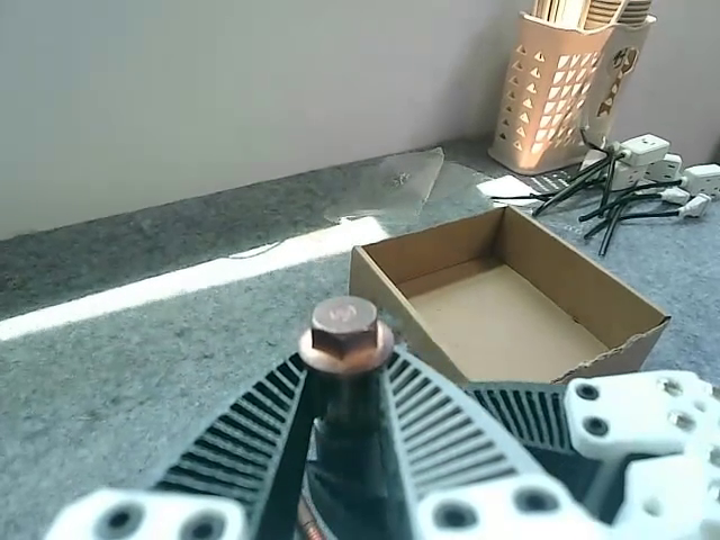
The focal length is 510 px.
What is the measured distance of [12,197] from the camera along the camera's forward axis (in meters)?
0.412

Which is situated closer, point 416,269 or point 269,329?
point 269,329

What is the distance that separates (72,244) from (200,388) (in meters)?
0.200

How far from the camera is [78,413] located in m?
0.297

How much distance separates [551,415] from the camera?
0.128 metres

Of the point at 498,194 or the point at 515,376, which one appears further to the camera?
the point at 498,194

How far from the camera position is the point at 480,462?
8.6 cm

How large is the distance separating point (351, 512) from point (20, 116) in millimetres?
405

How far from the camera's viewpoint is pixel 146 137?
44.4cm

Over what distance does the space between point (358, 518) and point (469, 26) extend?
56.2 cm

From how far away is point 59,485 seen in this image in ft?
0.860

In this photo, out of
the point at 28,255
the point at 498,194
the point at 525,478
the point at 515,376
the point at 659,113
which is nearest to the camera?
the point at 525,478

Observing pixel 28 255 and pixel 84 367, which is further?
pixel 28 255

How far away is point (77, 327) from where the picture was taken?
13.84 inches

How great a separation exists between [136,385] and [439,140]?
0.465m

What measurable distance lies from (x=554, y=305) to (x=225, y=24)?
1.161 ft

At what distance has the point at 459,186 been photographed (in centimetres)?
55.0

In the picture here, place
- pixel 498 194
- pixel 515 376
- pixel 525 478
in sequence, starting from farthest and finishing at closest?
pixel 498 194 > pixel 515 376 > pixel 525 478

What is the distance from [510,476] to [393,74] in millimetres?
521

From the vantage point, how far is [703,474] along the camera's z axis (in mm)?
95

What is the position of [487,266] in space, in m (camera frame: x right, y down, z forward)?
(0.110, -0.002, 0.435)

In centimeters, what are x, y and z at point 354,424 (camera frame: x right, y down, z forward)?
(-0.1, 3.6, 11.8)

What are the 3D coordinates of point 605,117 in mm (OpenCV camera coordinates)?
(289, -178, 598)
